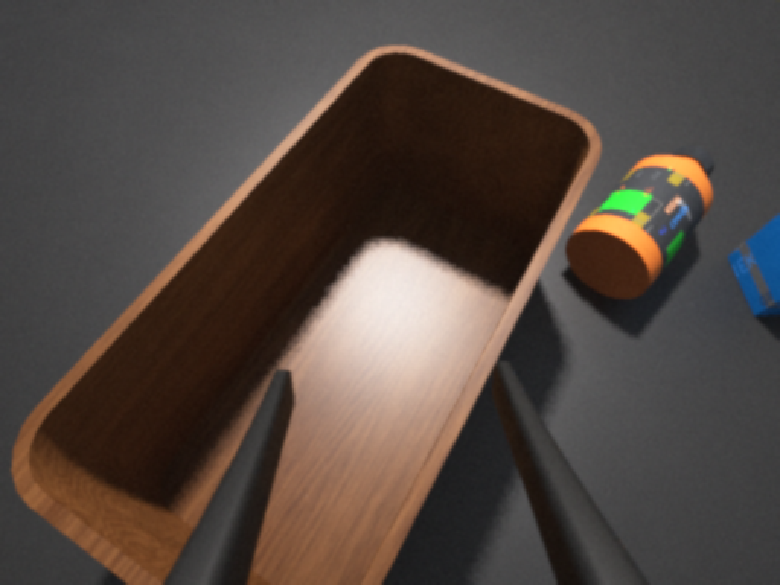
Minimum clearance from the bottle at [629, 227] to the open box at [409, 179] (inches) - 0.7 in
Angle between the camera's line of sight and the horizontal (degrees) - 63 degrees
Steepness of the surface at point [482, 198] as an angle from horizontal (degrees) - 90 degrees
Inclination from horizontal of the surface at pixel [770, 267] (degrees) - 90 degrees
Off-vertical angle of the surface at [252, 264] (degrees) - 0 degrees
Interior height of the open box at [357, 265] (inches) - 4.7 in
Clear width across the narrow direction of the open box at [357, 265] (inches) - 5.1 in
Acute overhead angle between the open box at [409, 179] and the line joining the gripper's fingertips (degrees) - 58 degrees
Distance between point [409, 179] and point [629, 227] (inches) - 6.1 in
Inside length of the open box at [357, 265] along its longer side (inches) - 10.5 in
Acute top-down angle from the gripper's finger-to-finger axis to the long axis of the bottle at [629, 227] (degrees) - 45 degrees
